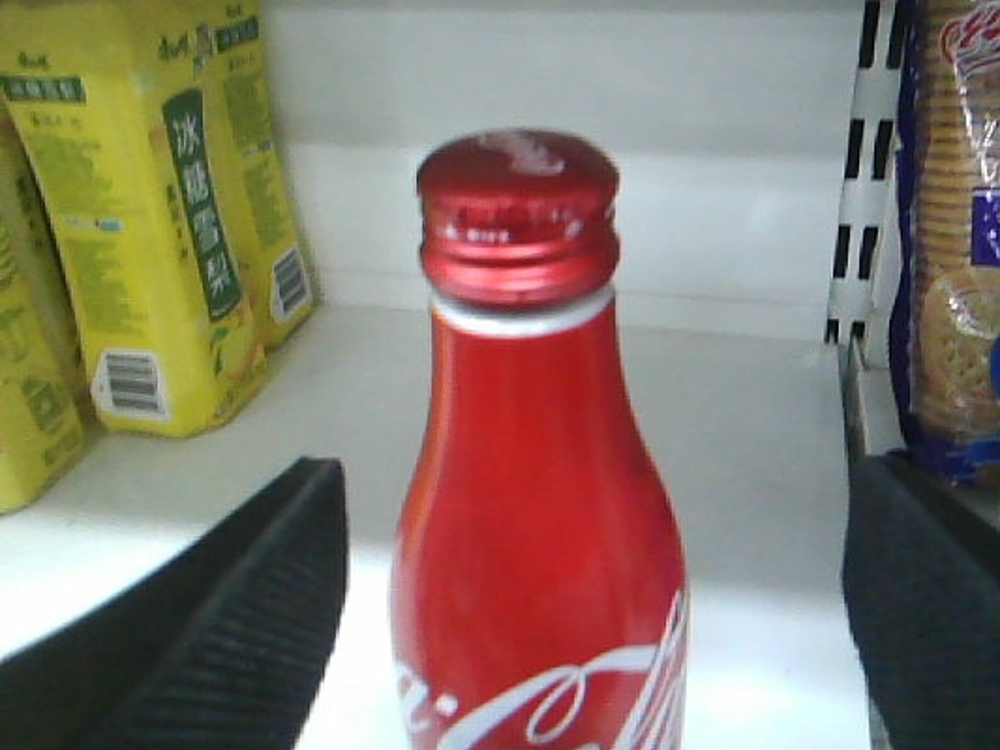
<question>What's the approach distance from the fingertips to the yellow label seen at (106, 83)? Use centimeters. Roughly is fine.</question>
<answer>23cm.</answer>
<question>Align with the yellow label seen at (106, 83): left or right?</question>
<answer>Left.</answer>
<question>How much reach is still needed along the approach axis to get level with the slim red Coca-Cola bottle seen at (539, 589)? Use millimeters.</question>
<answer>9mm.</answer>
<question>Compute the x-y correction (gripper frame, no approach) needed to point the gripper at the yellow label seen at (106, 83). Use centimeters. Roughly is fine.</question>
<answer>17cm to the left; 2cm up.</answer>
